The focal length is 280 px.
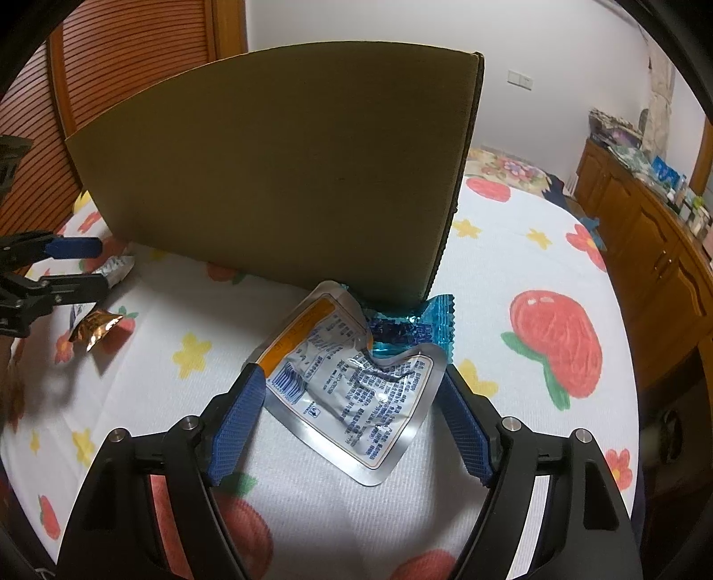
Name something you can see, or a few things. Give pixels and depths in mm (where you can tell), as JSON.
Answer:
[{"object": "box", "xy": [277, 177], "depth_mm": 95}, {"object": "slatted wooden door", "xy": [133, 67]}, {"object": "wooden cabinet", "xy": [645, 250]}, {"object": "blue candy wrapper", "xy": [415, 330], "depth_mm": 117}]

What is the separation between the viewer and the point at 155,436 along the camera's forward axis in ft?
0.206

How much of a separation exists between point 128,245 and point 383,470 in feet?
0.873

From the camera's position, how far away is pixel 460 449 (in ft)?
0.269

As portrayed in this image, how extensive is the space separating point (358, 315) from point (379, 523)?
0.091m

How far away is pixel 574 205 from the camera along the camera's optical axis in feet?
4.080

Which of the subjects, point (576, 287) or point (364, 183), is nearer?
point (364, 183)

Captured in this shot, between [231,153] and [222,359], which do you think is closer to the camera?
[231,153]

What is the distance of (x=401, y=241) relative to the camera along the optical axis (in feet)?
0.334

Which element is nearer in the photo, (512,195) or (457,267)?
(457,267)

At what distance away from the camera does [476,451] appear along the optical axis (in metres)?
0.068

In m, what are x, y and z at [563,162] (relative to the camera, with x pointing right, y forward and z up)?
(1.523, 1.325, 0.949)

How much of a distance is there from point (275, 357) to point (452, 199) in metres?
0.095

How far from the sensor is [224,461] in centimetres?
6.7

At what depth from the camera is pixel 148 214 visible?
0.475ft

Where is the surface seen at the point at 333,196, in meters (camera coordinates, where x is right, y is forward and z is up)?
(-0.006, 0.095, 0.036)

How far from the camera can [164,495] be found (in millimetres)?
79

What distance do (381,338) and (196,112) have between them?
4.79 inches
